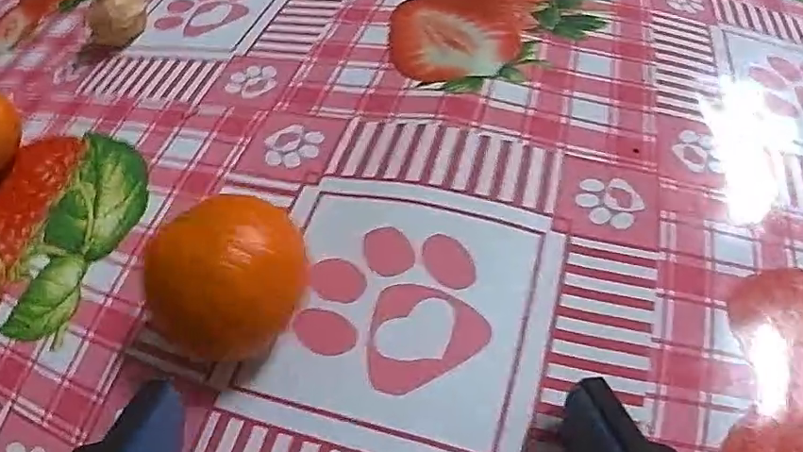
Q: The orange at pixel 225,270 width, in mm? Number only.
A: 36
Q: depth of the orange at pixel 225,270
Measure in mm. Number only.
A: 114
